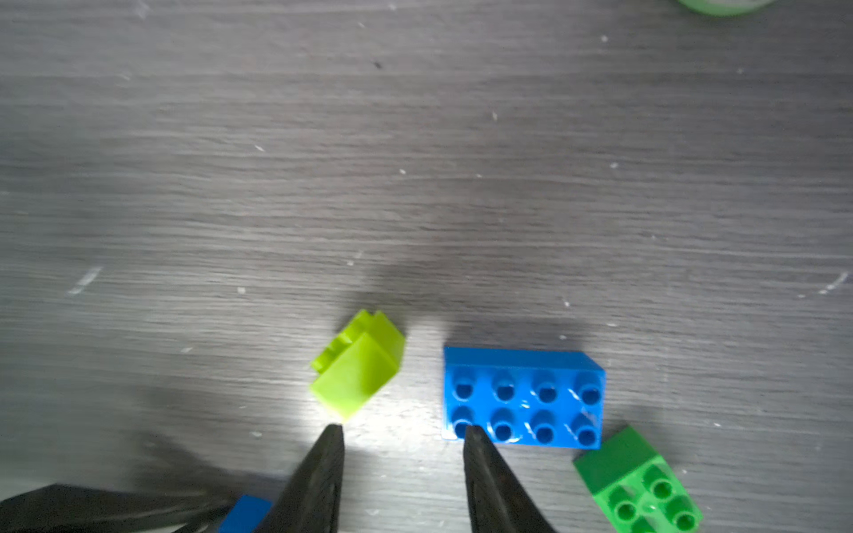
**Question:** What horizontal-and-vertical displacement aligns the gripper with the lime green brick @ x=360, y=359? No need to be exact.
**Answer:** 21 millimeters left and 6 millimeters up.

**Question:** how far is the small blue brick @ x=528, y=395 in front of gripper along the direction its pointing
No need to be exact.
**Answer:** 23 millimeters.

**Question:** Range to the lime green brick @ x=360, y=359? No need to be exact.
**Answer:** 117 millimeters.

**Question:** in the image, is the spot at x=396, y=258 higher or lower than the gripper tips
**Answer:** Higher.

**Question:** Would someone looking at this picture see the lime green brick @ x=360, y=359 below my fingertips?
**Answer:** No.

